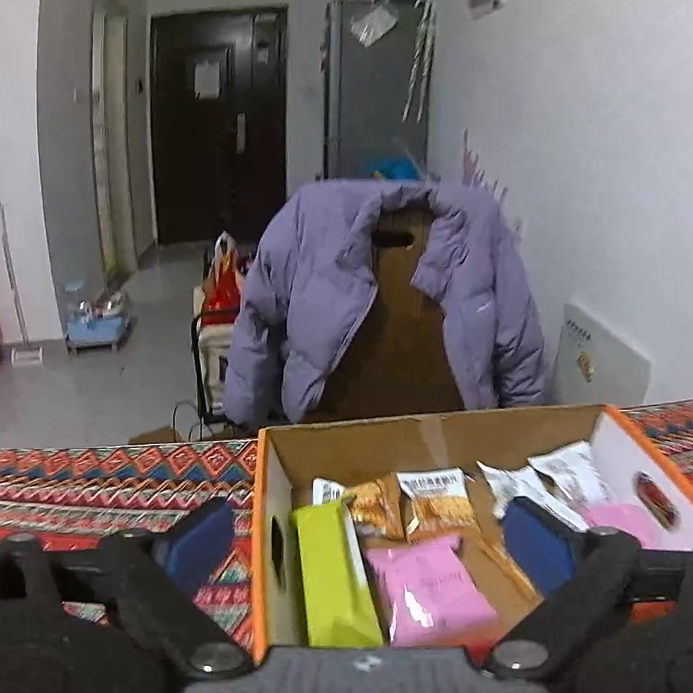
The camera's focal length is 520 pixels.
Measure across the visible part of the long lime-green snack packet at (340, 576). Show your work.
True span ~ 4.3 cm
Endpoints: (302, 585), (364, 572)
Span in the image = sqrt((364 - 302)**2 + (585 - 572)**2) = 63 px
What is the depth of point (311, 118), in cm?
410.1
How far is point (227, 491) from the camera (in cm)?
45.6
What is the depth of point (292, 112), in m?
4.046
